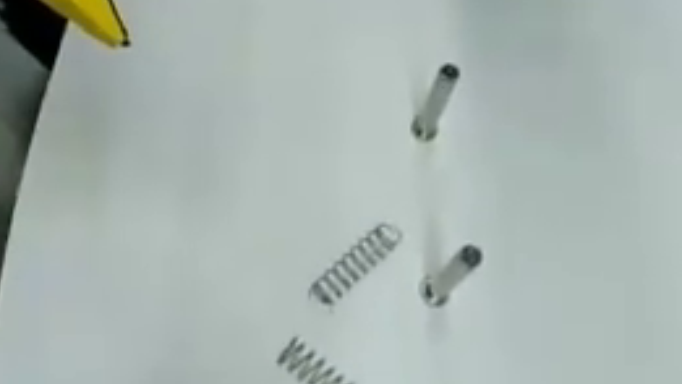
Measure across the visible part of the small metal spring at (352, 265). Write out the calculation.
Actual span ≈ 5.7 cm
Edge pixels: (317, 298), (394, 228)
Span in pixels = √((394 - 317)² + (298 - 228)²) = 104 px
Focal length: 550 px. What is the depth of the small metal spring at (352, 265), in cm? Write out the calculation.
Distance from the camera = focal length × actual span / span in pixels = 550 × 5.7 / 104 = 30.1 cm
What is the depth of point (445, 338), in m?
0.272
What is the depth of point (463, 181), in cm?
31.1
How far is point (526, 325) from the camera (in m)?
0.276
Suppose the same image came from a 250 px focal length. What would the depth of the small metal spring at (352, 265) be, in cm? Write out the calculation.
Distance from the camera = focal length × actual span / span in pixels = 250 × 5.7 / 104 = 13.7 cm
